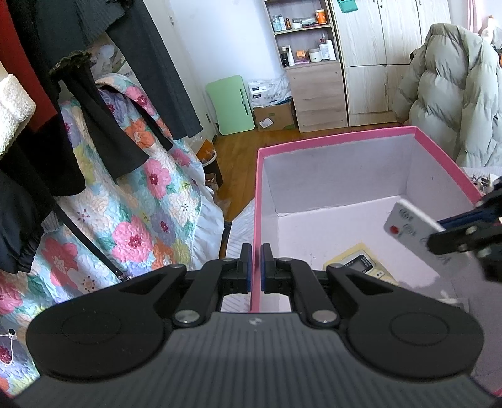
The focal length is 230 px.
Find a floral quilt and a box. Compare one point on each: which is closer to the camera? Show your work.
Floral quilt: at (140, 220), depth ≈ 70.1 cm
Box: at (276, 116), depth ≈ 208.0 cm
Compare the depths: 70.1 < 208.0
Answer: floral quilt
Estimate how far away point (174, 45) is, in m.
1.689
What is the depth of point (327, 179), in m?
0.285
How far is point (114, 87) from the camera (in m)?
0.688
